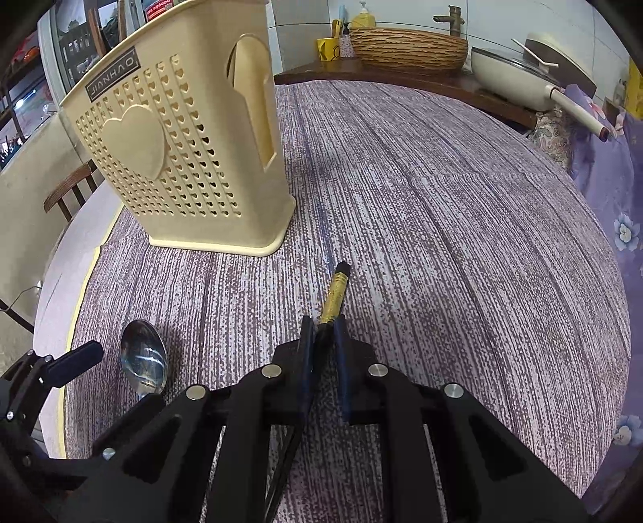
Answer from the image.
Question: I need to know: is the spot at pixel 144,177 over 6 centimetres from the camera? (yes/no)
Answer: yes

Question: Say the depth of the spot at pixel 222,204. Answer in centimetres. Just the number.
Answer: 13.5

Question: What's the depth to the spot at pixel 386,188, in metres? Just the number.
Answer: 0.195

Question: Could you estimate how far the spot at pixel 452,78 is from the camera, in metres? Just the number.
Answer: 0.504

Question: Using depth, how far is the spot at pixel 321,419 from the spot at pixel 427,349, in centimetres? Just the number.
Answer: 6.5

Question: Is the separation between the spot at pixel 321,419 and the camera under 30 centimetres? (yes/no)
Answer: yes

